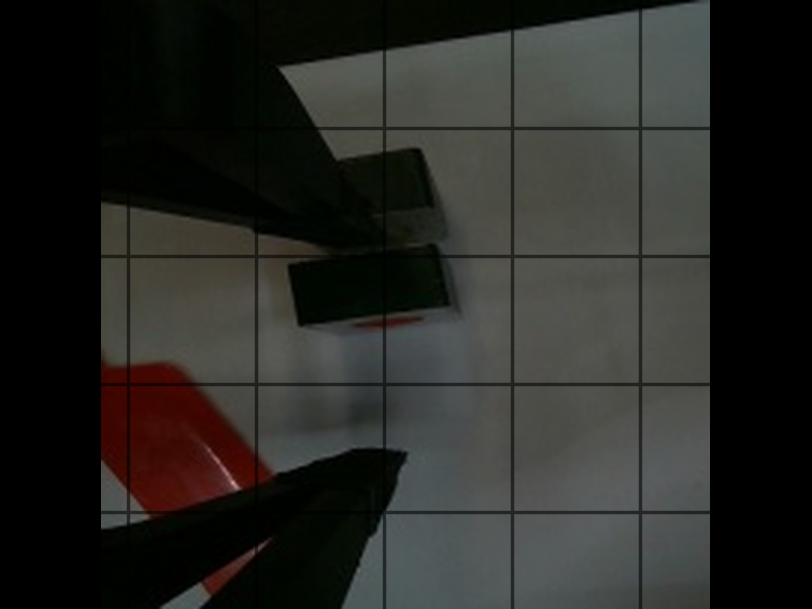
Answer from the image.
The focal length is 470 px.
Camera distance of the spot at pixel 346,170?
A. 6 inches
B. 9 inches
A. 6 inches
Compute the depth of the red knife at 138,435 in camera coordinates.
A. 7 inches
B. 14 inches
A. 7 inches
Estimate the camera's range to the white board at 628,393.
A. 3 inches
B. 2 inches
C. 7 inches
C. 7 inches
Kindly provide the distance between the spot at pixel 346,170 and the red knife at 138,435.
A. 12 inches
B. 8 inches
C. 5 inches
C. 5 inches
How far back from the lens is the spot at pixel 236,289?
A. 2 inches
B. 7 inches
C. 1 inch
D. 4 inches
B. 7 inches
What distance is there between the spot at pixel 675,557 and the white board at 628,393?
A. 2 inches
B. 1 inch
A. 2 inches
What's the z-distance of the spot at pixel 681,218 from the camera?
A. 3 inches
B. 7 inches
B. 7 inches
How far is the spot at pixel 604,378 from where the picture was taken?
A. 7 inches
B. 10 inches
A. 7 inches
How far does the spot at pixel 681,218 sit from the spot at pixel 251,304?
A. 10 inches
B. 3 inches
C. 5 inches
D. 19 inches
C. 5 inches
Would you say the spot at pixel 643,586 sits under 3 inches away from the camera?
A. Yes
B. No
B. No
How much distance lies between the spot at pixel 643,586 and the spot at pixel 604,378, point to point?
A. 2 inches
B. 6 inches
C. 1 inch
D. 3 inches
D. 3 inches
